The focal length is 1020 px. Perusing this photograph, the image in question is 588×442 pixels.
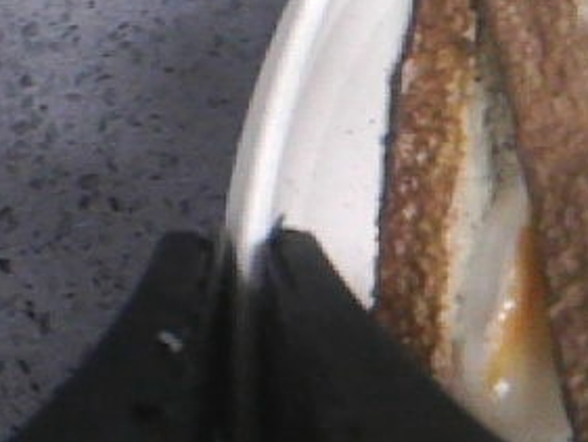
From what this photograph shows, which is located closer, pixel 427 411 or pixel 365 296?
pixel 427 411

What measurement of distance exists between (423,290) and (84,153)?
0.061 meters

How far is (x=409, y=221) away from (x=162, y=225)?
46 mm

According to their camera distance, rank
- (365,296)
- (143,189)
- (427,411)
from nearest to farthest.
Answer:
(427,411) → (365,296) → (143,189)

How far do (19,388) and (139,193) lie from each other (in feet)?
0.120

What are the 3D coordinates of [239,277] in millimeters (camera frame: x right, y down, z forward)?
(-6, 6, 118)

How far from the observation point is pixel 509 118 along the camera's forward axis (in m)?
0.163

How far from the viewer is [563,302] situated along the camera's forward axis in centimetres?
15.0

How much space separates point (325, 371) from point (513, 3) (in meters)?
0.084

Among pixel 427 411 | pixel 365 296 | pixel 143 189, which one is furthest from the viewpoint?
pixel 143 189

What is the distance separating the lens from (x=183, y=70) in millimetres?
181

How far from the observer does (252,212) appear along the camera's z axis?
0.118m

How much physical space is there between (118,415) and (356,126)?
83mm

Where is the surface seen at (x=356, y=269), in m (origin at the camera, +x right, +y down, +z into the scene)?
(0.009, 0.007, 0.156)

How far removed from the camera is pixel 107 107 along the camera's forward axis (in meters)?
0.175

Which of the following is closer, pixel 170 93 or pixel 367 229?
pixel 367 229

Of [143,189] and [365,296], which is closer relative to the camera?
[365,296]

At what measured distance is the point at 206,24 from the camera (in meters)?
0.184

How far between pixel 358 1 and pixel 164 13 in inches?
1.61

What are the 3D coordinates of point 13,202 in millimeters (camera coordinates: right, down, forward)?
(-46, -3, 168)

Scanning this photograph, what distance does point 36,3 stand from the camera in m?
0.169

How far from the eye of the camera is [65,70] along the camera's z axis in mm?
172

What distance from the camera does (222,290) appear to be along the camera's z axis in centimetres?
11.8
